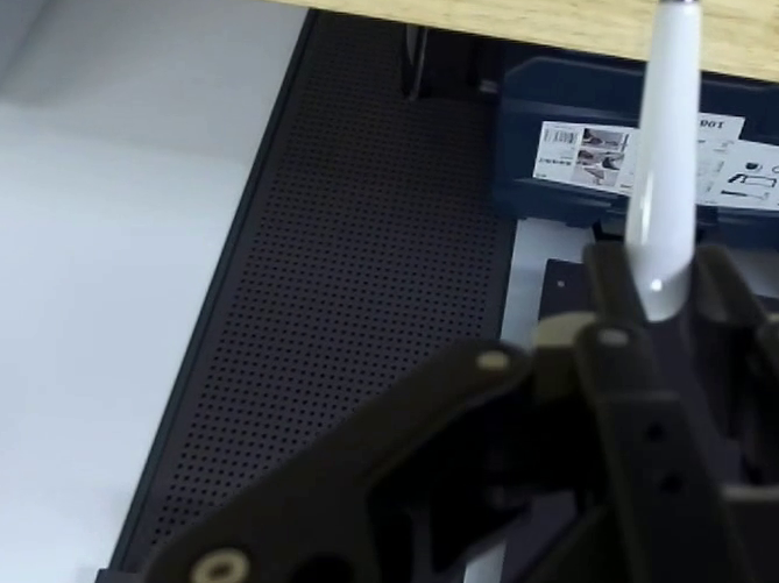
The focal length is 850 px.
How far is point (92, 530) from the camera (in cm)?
78.4
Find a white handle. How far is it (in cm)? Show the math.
Location: (660, 206)
Edge pixels: (653, 320), (678, 2)
Size in pixels = sqrt((678 - 653)^2 + (320 - 2)^2) = 319 px
Actual size: about 5.8 cm
Distance = focal length * actual size / size in pixels = 850 * 5.8 / 319 = 15.5 cm
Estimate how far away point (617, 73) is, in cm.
73.7
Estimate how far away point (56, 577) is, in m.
0.762
